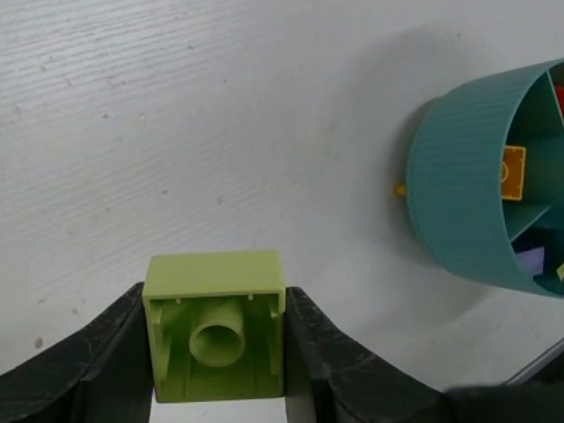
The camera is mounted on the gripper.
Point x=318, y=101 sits 366 millimeters from the camera.
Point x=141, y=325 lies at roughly 119 millimeters from the camera.
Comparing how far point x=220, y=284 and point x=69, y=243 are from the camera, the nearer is point x=220, y=284.
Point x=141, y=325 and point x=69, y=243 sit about 187 millimeters from each other.
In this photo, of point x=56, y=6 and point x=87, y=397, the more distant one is point x=56, y=6.
